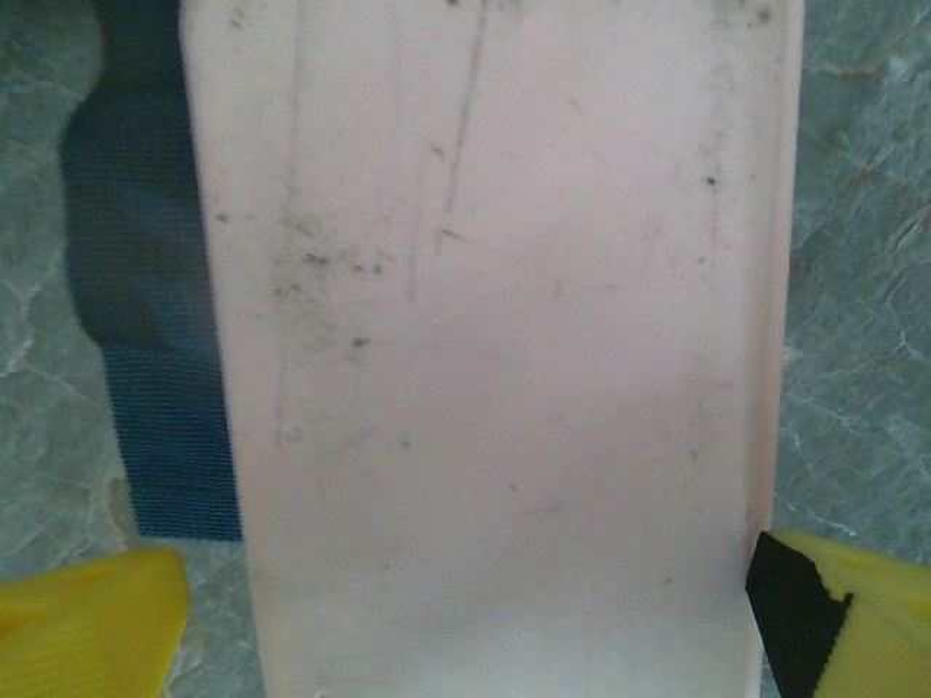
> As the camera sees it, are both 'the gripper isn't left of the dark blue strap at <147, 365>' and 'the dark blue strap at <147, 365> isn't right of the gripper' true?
yes
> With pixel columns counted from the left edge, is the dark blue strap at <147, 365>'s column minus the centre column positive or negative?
negative
